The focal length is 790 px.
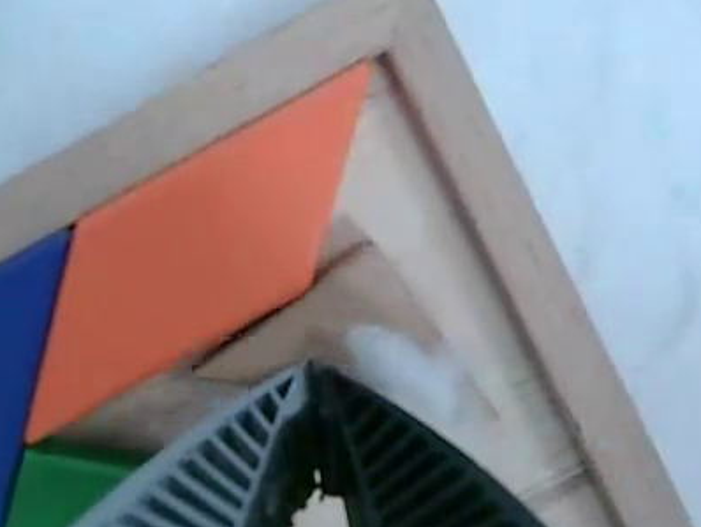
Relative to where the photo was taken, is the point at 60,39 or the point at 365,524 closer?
the point at 365,524

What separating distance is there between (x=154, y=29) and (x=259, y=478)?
6.9cm

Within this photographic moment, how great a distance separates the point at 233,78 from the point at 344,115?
1.8 centimetres

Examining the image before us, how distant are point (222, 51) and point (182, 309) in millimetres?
40

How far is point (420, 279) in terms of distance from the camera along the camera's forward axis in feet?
0.422

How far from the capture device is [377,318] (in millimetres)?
127

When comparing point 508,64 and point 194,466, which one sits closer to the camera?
point 194,466

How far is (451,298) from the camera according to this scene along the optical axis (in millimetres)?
129

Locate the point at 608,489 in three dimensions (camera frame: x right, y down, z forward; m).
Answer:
(0.044, 0.038, 0.136)

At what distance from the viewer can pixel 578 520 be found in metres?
0.137

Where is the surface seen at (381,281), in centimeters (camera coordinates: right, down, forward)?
(0.5, 0.3, 12.6)

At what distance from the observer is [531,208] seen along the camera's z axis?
127 millimetres

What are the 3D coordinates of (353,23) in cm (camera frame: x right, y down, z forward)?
(0.0, -3.7, 12.1)

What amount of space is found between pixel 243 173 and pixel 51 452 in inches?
2.06

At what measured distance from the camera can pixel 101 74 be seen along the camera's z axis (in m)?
0.122

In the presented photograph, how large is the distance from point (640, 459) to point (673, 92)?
0.061 metres

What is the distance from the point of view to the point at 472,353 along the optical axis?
5.16 inches

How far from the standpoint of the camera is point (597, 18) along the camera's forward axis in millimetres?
126

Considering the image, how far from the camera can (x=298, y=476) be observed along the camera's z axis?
114 mm

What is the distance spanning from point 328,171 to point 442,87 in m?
0.022
